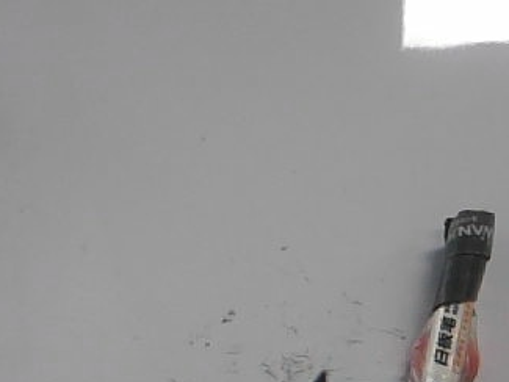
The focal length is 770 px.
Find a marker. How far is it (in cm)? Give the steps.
Location: (450, 354)
Edges: (414, 343), (478, 351)
Span in the image = √((478 - 414)² + (351 - 343)²) = 64 px
Real span ≈ 2.7 cm
Distance from the camera = focal length · real span / span in the image = 770 · 2.7 / 64 = 32.5 cm
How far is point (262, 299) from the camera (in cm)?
35.4
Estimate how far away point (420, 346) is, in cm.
33.0
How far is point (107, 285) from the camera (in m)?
0.358
